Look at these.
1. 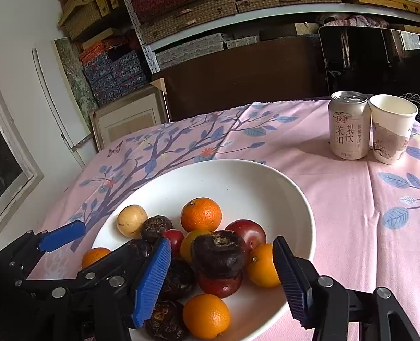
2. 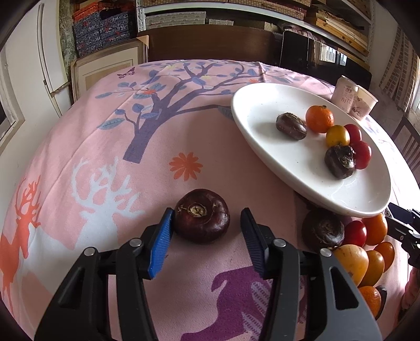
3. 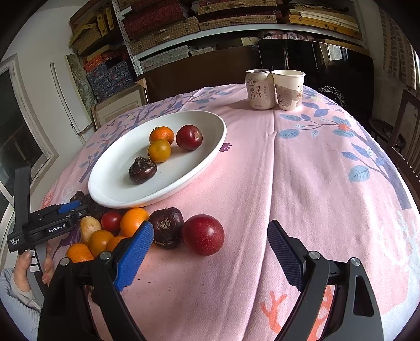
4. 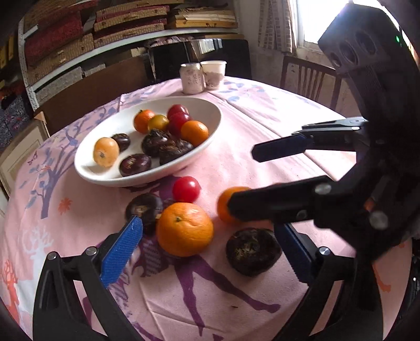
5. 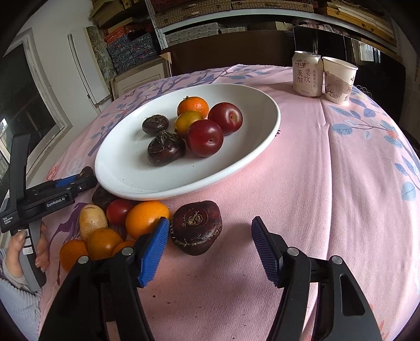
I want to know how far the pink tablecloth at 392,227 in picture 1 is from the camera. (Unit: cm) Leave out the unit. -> 15.1
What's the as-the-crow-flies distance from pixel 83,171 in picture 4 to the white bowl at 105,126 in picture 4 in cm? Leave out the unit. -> 14.6
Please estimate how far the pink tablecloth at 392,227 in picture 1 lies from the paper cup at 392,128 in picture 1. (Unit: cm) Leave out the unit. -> 12.6
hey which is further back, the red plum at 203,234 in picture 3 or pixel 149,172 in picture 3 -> pixel 149,172 in picture 3
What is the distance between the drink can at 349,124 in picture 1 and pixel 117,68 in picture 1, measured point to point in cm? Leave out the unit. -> 144.7
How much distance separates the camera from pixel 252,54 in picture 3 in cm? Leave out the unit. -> 81.2
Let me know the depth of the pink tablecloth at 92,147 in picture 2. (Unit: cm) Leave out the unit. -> 16.7
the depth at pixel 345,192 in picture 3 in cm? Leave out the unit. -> 13.8
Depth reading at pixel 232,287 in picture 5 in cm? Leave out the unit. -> 9.6
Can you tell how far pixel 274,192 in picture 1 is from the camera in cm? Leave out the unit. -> 23.3
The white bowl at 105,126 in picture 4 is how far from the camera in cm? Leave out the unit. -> 27.6
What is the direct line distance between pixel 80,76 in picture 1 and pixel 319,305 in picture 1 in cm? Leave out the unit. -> 176.9
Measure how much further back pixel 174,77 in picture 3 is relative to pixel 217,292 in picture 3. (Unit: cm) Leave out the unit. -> 87.9
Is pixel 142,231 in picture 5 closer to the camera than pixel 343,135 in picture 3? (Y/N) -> Y
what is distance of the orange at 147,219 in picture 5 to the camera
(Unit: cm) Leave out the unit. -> 11.6
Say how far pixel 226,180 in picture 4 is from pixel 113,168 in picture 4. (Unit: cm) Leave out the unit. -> 16.2
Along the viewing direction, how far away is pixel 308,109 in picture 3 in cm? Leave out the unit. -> 27.9
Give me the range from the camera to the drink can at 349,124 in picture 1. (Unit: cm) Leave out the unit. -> 23.1
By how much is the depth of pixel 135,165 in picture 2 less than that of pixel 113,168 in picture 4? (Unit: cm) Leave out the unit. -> 5.3
